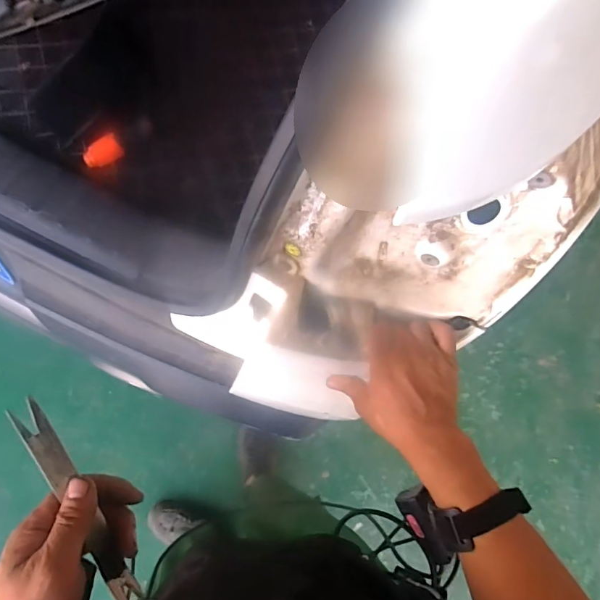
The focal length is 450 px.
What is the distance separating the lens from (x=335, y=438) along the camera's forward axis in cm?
136.6

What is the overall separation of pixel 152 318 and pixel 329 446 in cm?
88.3

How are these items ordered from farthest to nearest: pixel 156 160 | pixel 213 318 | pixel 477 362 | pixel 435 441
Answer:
pixel 477 362 → pixel 156 160 → pixel 213 318 → pixel 435 441

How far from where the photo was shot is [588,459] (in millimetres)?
1509

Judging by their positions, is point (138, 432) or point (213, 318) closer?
point (213, 318)

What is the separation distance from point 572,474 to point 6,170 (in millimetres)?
1748

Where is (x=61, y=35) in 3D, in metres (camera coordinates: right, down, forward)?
(-0.358, -0.388, 0.726)

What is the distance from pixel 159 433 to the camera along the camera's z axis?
4.318ft

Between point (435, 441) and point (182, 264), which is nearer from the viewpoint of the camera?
point (435, 441)

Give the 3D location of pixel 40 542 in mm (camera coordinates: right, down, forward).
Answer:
(-168, 157, 268)

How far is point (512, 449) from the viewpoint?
1457 millimetres

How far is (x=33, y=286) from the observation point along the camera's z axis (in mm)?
662

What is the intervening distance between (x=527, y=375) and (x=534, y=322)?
0.596 ft

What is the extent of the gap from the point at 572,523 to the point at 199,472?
3.889 ft

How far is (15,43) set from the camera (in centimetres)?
71.3

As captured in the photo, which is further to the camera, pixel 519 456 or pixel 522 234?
pixel 519 456

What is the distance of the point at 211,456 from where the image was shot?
131.6 cm

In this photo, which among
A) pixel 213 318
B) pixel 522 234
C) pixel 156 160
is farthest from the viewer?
pixel 156 160

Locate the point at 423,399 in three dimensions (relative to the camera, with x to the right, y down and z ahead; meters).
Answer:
(0.112, 0.093, 0.408)

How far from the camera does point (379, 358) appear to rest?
0.43 m

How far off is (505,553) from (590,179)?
1.049ft

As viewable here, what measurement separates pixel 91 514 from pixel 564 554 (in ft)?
5.31

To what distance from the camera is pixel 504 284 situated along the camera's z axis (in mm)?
437
